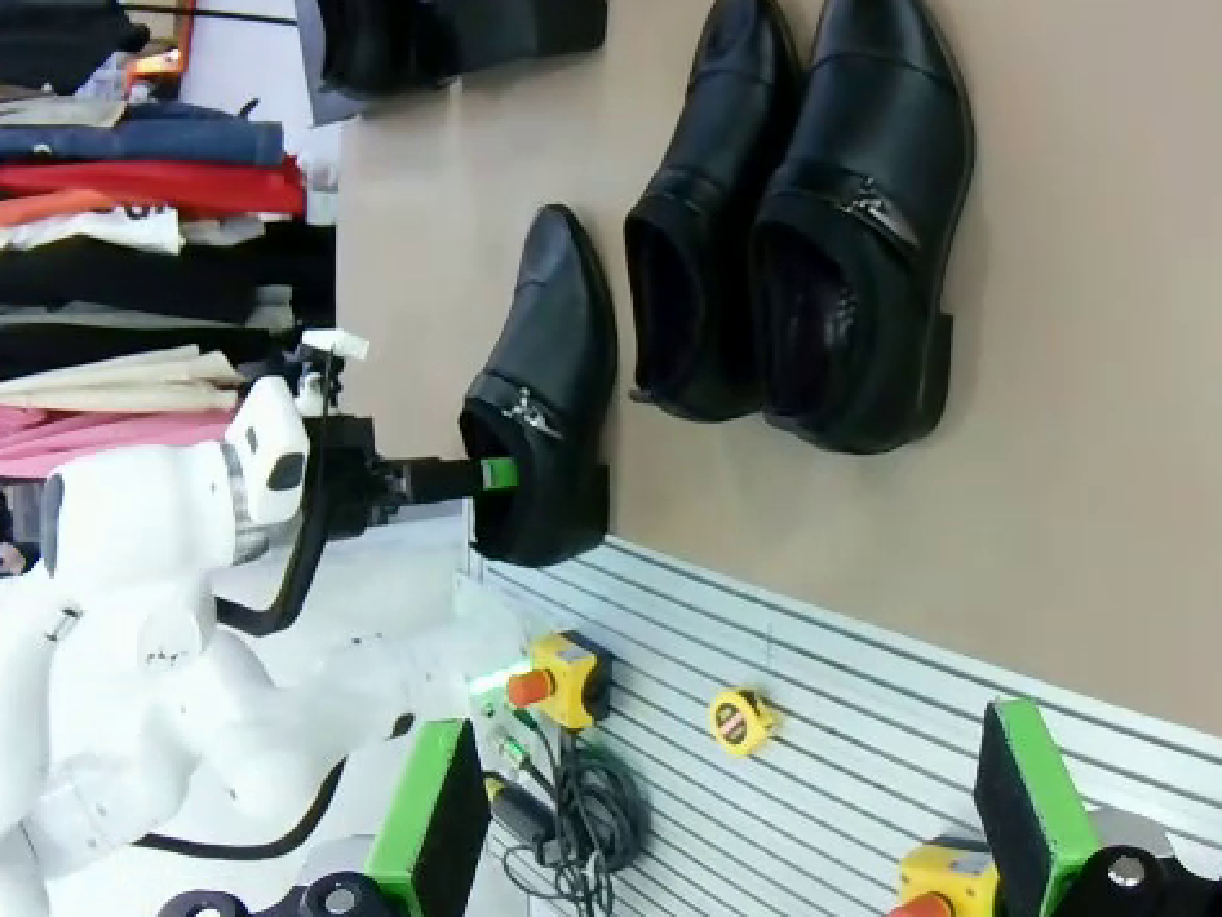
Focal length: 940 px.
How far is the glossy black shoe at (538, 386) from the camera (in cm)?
71.6
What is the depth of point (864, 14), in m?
0.461
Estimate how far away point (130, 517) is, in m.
0.500
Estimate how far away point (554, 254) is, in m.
0.686
